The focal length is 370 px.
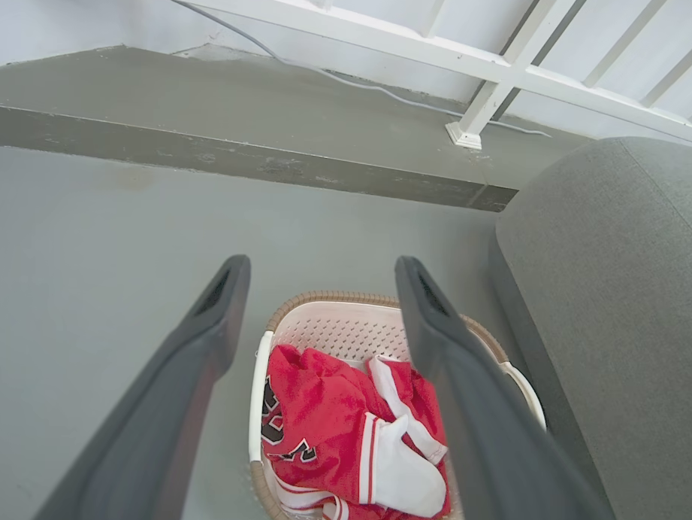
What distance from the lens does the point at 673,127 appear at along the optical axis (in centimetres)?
90.2

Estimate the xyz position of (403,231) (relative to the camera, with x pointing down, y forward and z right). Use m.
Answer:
(-0.055, 0.717, 0.108)

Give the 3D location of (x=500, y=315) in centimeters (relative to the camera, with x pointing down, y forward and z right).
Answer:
(9.6, 66.9, 26.7)

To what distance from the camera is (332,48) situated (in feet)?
2.728

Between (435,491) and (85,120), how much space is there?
69.0 centimetres

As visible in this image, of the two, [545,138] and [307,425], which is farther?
[545,138]

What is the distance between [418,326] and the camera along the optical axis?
88mm

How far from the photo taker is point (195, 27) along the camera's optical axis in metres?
0.726

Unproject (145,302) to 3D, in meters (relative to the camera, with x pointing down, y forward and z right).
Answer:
(0.057, 0.466, -0.267)

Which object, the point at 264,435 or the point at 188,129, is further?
the point at 188,129

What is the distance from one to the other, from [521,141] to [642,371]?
0.715 meters

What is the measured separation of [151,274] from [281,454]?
0.979ft

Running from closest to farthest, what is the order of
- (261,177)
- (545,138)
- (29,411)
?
(29,411) < (261,177) < (545,138)

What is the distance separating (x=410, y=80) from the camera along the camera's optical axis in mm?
929

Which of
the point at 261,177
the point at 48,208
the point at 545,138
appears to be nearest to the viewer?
the point at 48,208

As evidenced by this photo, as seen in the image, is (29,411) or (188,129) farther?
(188,129)

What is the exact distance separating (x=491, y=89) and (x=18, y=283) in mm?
871

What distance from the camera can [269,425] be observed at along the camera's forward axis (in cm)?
37.4

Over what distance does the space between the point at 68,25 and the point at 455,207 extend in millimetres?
807

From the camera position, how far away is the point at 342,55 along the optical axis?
2.798 feet

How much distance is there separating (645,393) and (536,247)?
22.1cm

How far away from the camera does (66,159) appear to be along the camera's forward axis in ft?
1.777

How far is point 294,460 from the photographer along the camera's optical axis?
37.4 cm
